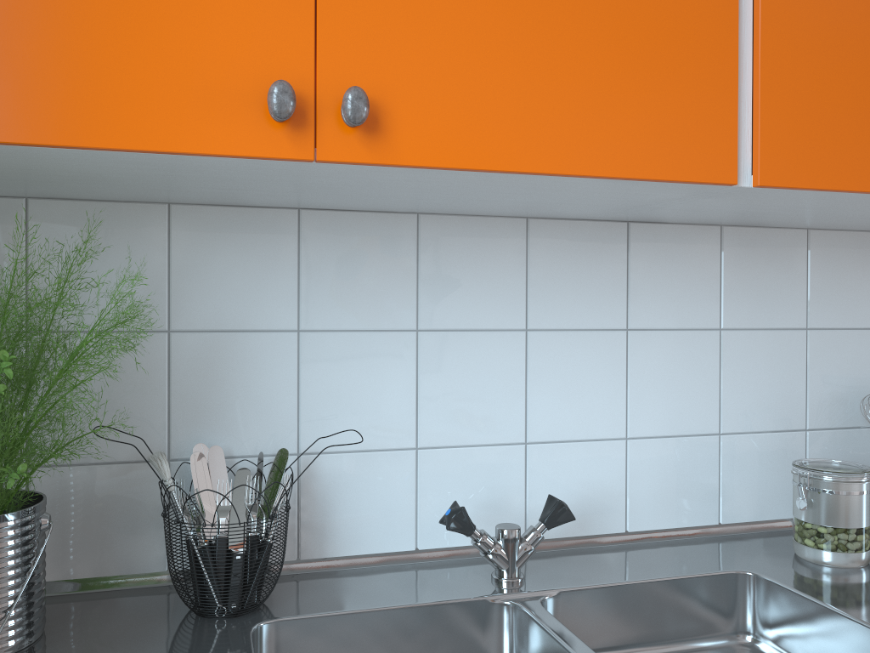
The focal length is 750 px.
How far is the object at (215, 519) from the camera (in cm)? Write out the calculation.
Edges: (212, 446), (207, 615)
Real size ≈ 23.3 cm
Size in pixels = √((212 - 207)² + (615 - 446)²) = 169 px
Distance = focal length · real size / size in pixels = 750 · 23.3 / 169 = 103.4 cm
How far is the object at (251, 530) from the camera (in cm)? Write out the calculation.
Edges: (253, 475), (250, 588)
Real size ≈ 15.3 cm
Size in pixels = √((253 - 250)² + (588 - 475)²) = 113 px
Distance = focal length · real size / size in pixels = 750 · 15.3 / 113 = 101.5 cm
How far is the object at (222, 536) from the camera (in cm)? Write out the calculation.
Edges: (223, 482), (222, 606)
Real size ≈ 16.9 cm
Size in pixels = √((223 - 222)² + (606 - 482)²) = 124 px
Distance = focal length · real size / size in pixels = 750 · 16.9 / 124 = 102.2 cm
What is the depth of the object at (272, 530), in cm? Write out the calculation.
Edges: (281, 486), (266, 600)
Real size ≈ 15.7 cm
Size in pixels = √((281 - 266)² + (600 - 486)²) = 115 px
Distance = focal length · real size / size in pixels = 750 · 15.7 / 115 = 102.4 cm
